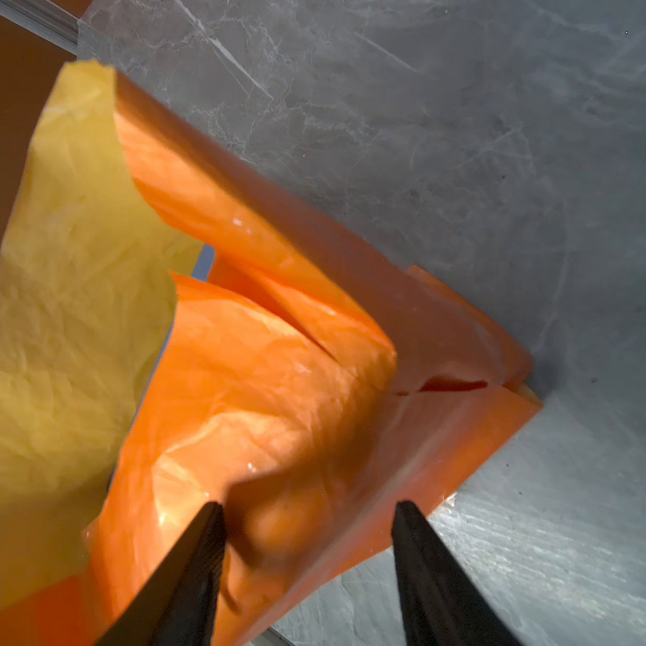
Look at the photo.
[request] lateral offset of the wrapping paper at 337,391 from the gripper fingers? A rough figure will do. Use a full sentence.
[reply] The left-right offset of the wrapping paper at 337,391 with respect to the end effector is 6 mm right.
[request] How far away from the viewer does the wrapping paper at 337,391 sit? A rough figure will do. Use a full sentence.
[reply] The wrapping paper at 337,391 sits 79 mm from the camera.
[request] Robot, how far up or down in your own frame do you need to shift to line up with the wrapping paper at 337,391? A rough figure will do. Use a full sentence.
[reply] In the gripper's frame, the wrapping paper at 337,391's up/down displacement from the approach line is 39 mm up.
